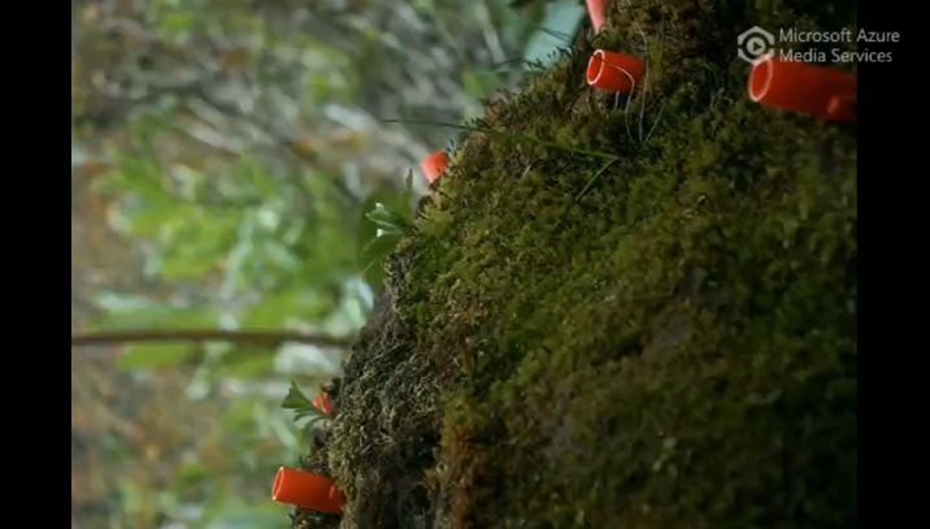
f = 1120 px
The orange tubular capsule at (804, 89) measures 1.8 cm across.
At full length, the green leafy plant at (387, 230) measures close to 6.1 cm.
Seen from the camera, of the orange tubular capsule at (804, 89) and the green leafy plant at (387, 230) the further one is the green leafy plant.
